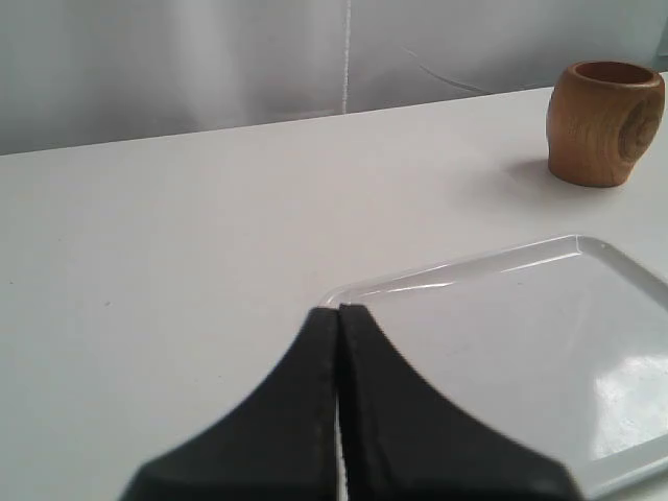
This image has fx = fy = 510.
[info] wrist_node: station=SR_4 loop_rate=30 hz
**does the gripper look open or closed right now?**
the gripper looks closed, with its two dark fingers meeting in the middle.

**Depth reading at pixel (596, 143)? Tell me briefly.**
45.6cm or so.

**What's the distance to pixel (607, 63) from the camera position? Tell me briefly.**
48.2cm or so.

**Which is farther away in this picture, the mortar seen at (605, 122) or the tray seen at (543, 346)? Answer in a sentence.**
I'd go with the mortar.

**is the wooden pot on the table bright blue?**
no, it's brown

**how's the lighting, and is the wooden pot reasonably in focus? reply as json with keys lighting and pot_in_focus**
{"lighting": "bright", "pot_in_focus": true}

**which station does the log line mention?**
the log line gives the station as SR_4.

